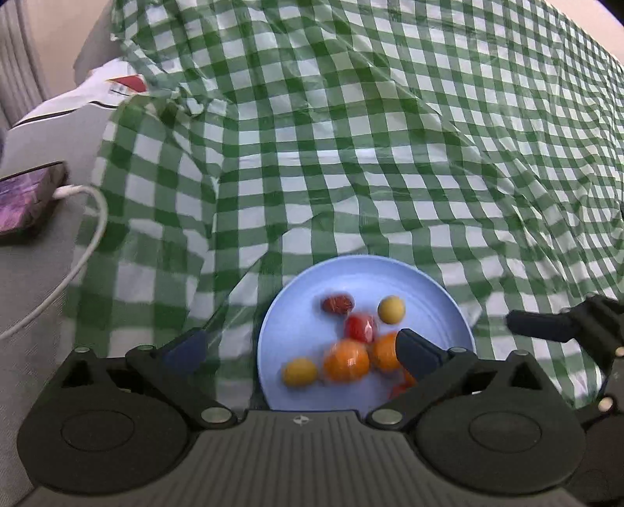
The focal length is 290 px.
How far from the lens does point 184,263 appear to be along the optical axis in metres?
0.239

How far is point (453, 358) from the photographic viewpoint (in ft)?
0.282

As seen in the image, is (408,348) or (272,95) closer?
(408,348)

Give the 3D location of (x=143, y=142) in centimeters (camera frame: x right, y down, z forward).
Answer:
(-17.4, -12.8, 26.3)

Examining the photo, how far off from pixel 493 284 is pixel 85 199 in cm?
42.9

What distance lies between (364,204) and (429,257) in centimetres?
10.8

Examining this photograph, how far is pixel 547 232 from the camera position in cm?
35.0

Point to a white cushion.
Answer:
[75,97]

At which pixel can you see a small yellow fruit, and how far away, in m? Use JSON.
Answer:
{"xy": [391, 309], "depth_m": 0.252}

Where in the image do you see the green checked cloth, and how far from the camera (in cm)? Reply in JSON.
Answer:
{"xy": [351, 155], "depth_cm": 42.9}

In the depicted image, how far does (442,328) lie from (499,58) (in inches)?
23.69

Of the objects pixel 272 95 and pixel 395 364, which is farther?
pixel 272 95

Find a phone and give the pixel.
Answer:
(23, 198)

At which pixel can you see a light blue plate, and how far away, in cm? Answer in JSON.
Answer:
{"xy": [429, 312], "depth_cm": 26.7}

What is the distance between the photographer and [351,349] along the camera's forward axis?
0.715 feet

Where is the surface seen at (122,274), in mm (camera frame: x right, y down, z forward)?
(-140, 11, 193)

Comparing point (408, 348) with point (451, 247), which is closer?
point (408, 348)

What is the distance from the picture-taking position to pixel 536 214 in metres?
0.367

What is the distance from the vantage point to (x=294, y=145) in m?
0.435

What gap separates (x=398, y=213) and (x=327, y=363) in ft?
0.753

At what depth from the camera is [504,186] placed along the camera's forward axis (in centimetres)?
39.1

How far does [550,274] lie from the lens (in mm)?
298

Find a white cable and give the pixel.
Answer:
[89,252]
